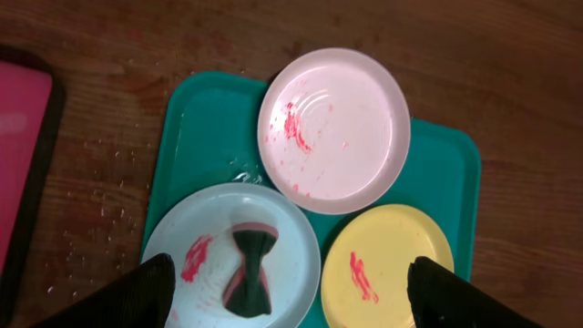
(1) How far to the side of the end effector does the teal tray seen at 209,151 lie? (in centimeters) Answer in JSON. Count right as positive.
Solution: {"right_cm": -9.0}
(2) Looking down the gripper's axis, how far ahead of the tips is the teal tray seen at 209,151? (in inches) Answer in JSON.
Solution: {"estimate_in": 8.9}
